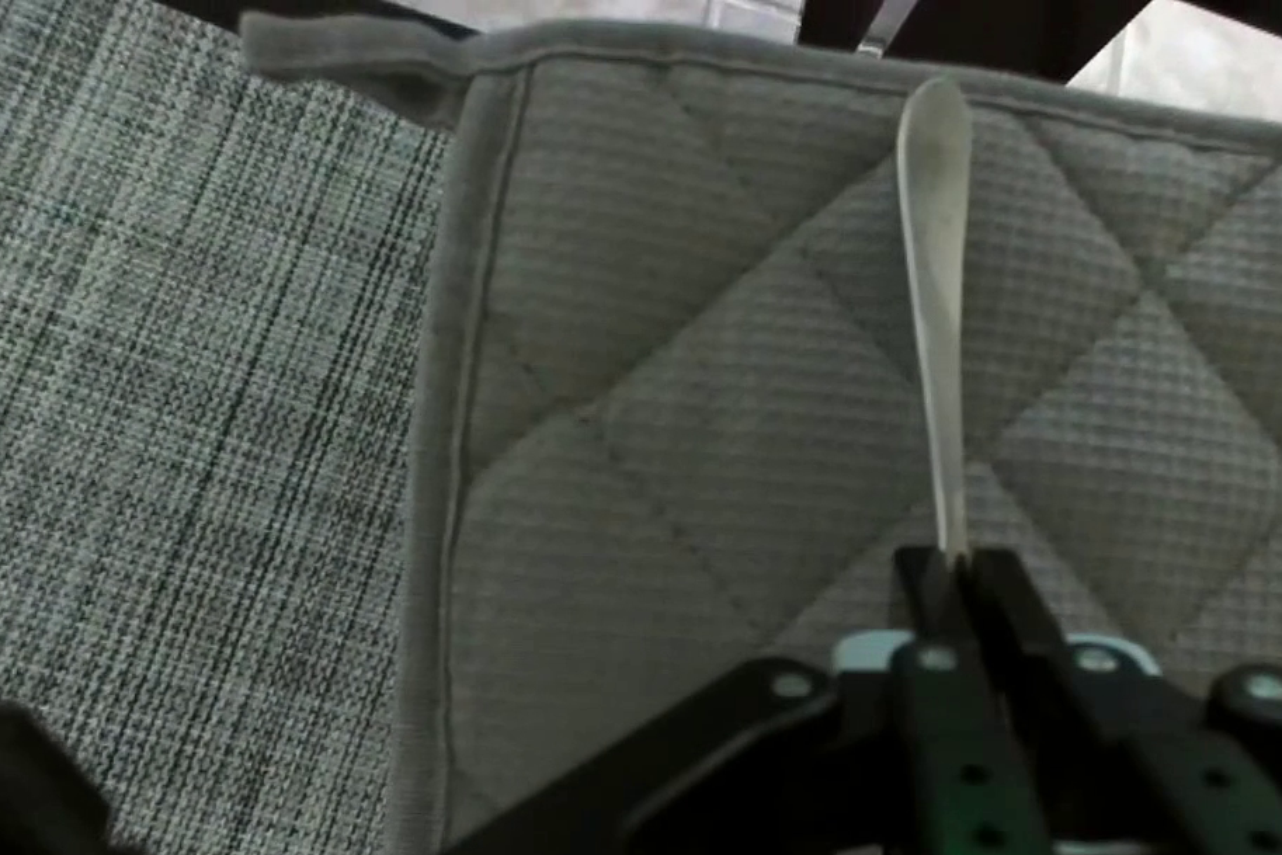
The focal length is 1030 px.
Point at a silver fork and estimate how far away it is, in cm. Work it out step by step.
Location: (940, 239)
Edge pixels: (930, 472), (934, 77)
Apparent size = √((934 − 930)² + (472 − 77)²) = 395 px
True size ≈ 7.1 cm
Distance from the camera = focal length × true size / apparent size = 1030 × 7.1 / 395 = 18.5 cm
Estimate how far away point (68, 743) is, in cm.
25.5
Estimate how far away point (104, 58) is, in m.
0.270
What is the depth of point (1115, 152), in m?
0.199
